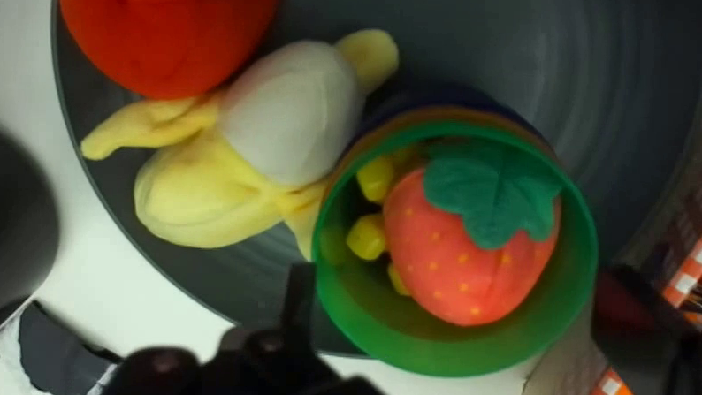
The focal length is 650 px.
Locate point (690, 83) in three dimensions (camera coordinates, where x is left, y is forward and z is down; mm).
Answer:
(-124, 243, -42)

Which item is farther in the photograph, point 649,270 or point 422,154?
point 649,270

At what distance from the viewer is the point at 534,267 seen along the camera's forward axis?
0.581ft

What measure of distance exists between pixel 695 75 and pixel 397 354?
0.491 feet

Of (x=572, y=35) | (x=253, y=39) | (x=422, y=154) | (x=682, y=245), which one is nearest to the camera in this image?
(x=422, y=154)

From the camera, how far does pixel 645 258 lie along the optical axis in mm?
239

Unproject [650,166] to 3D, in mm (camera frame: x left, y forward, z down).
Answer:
(-117, 258, -12)

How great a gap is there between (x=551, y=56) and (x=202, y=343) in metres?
0.229

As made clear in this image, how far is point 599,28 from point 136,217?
0.689ft

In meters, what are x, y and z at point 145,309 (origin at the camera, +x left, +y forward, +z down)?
(0.111, 0.347, 0.061)

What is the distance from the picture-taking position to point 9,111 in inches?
12.28

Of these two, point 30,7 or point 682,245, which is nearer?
point 682,245

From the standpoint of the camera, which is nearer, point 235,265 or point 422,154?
point 422,154

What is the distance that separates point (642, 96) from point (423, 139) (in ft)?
0.404

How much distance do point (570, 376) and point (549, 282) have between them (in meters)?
0.080

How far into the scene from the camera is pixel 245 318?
0.996 feet

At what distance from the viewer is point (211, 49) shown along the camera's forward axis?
0.726 feet

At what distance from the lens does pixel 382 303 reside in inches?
8.22

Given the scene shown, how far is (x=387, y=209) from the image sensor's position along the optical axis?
7.33 inches

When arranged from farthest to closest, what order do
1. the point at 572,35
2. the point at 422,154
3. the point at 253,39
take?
the point at 572,35, the point at 253,39, the point at 422,154

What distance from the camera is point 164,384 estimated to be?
0.105m

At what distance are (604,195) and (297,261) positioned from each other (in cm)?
14.0

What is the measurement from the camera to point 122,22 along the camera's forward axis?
207mm
